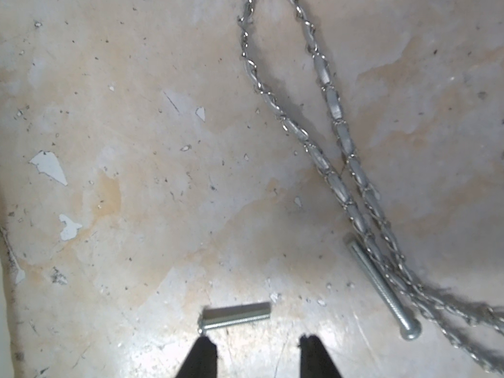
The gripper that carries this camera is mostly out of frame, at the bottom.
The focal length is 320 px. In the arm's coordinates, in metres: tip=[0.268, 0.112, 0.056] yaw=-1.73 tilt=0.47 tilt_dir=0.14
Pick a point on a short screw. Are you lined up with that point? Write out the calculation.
Short screw: at (237, 317)
Where the gripper would land: (255, 295)
Error right in the image: about -0.009 m
Error up in the image: about -0.008 m
Image right, in the arm's axes = (cos(yaw), sin(yaw)) = (cos(-1.73), sin(-1.73)) = (-0.159, -0.987)
Image up, in the arm's axes = (-sin(yaw), cos(yaw)) = (0.987, -0.159)
Move = error right * image right + error up * image up = -0.009 * (-0.159, -0.987) + (-0.008) * (0.987, -0.159) = (-0.006, 0.010) m
New position = tip + move = (0.268, 0.112) + (-0.006, 0.010) = (0.262, 0.122) m
Distance to move = sqrt((-0.006)^2 + 0.010^2) = 0.012 m
Lined up (within 0.02 m)? 0.012 < 0.02, so yes
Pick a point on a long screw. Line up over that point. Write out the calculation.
Long screw: at (380, 285)
Where the gripper would land: (255, 295)
Error right in the image: about 0.050 m
Error up in the image: about 0.008 m
Image right, in the arm's axes = (cos(yaw), sin(yaw)) = (cos(-1.73), sin(-1.73)) = (-0.159, -0.987)
Image up, in the arm's axes = (-sin(yaw), cos(yaw)) = (0.987, -0.159)
Move = error right * image right + error up * image up = 0.050 * (-0.159, -0.987) + 0.008 * (0.987, -0.159) = (0.000, -0.051) m
New position = tip + move = (0.268, 0.112) + (0.000, -0.051) = (0.268, 0.061) m
Distance to move = sqrt(0.000^2 + (-0.051)^2) = 0.051 m
Lined up already (within 0.02 m)? 0.051 >= 0.02, so no
